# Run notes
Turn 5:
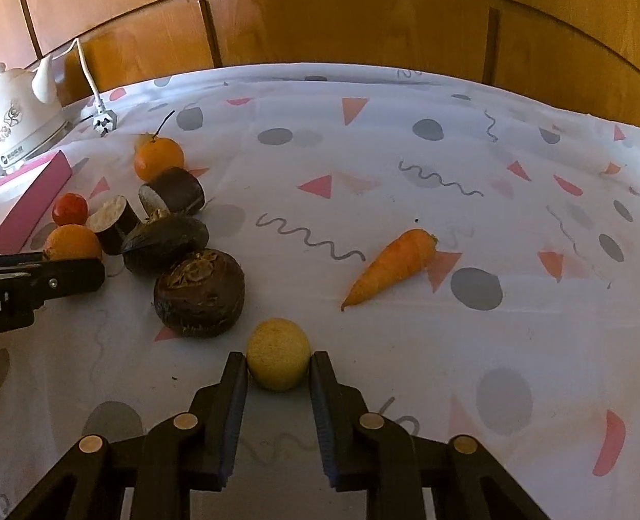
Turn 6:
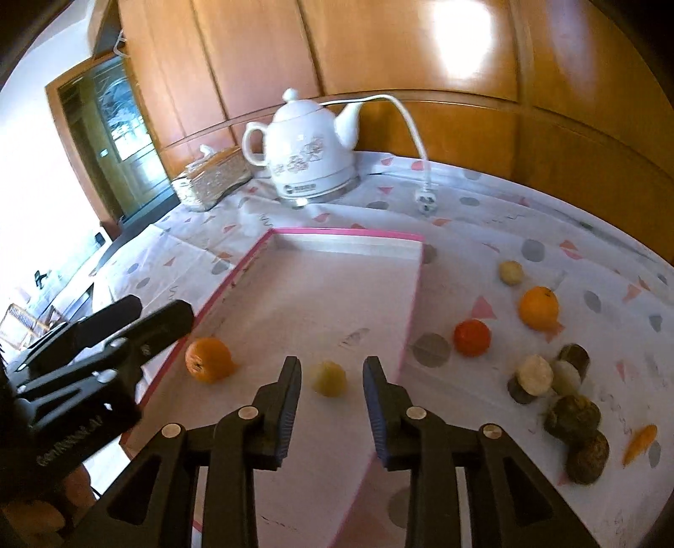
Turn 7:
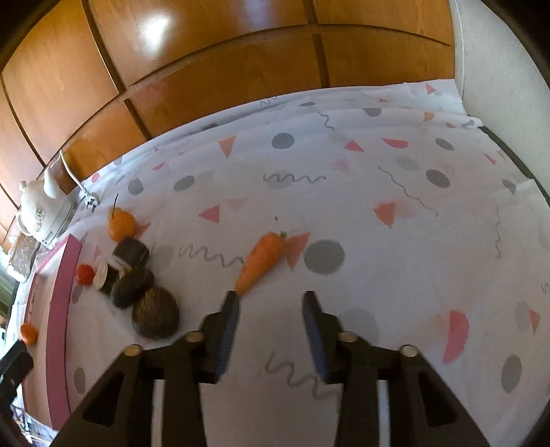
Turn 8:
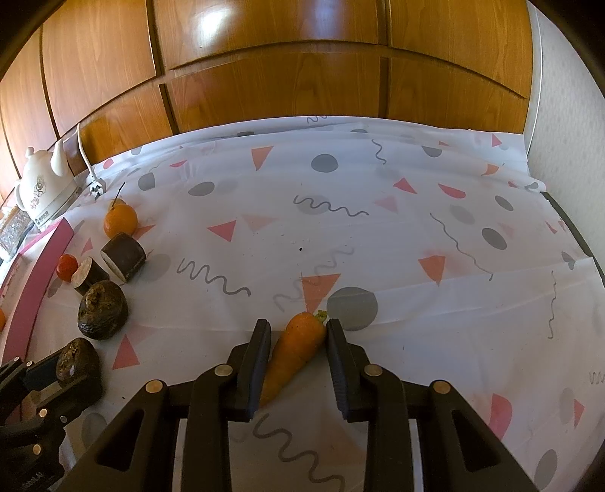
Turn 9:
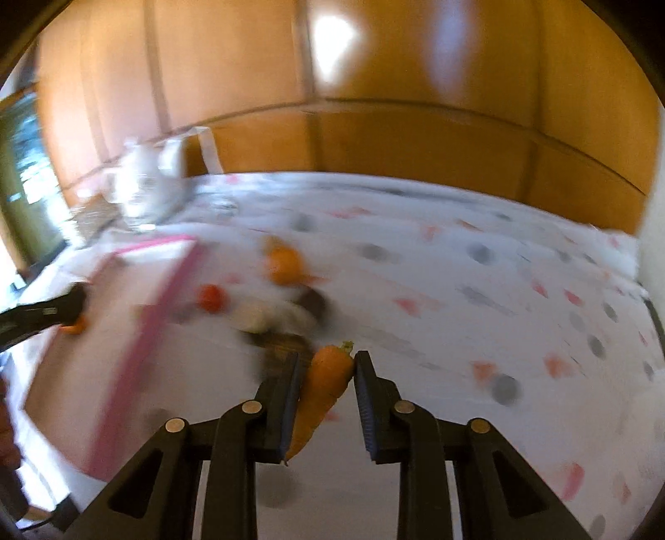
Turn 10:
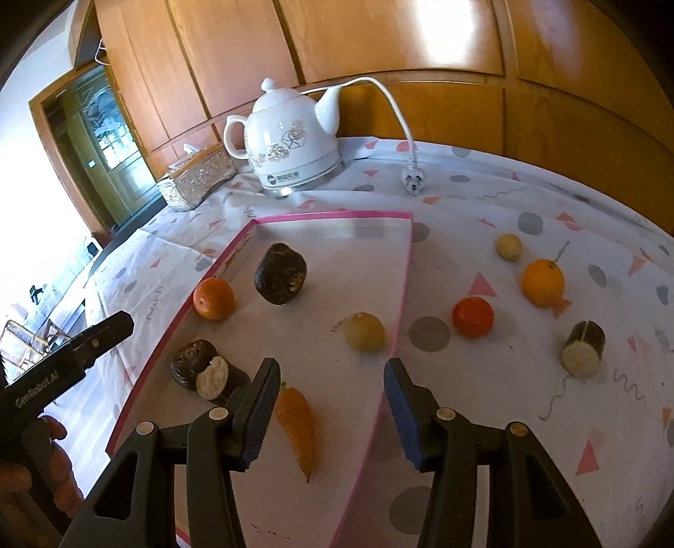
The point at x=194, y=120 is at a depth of 0.62 m.
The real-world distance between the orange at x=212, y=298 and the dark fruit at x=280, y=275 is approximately 0.07 m.
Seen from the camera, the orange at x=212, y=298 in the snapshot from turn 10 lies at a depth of 0.21 m.
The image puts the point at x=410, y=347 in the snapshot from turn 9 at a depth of 0.20 m.
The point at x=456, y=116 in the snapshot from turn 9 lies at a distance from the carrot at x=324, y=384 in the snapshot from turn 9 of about 0.42 m.
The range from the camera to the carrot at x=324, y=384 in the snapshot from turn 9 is 0.10 m.
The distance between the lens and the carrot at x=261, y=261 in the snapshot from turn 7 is 0.15 m.
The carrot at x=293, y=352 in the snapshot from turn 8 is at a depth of 0.11 m.
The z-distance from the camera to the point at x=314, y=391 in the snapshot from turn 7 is 0.10 m.
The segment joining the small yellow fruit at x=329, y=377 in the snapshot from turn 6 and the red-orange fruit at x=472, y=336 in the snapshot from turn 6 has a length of 0.11 m.
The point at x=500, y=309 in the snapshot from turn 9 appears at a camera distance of 0.22 m.
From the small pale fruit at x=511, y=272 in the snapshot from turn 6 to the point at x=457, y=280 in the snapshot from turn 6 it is 0.06 m.
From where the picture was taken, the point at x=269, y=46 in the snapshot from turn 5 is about 0.36 m away.
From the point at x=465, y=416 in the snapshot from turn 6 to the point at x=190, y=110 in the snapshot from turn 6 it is 1.11 m.
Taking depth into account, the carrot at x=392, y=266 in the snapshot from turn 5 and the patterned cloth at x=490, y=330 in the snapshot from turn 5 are 0.06 m apart.
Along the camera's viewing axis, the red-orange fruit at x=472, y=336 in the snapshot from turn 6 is 0.17 m out.
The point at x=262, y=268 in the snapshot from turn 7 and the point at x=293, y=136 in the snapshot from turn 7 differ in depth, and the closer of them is the point at x=262, y=268 in the snapshot from turn 7.
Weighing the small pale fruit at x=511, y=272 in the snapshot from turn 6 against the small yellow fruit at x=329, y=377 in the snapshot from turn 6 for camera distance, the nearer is the small yellow fruit.
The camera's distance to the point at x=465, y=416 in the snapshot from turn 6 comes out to 0.15 m.
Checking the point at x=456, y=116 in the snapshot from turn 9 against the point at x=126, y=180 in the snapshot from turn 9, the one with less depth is the point at x=456, y=116 in the snapshot from turn 9.
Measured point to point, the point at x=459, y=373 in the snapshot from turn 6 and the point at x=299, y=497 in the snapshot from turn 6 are 0.15 m apart.
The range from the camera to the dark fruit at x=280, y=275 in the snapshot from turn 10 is 0.19 m.
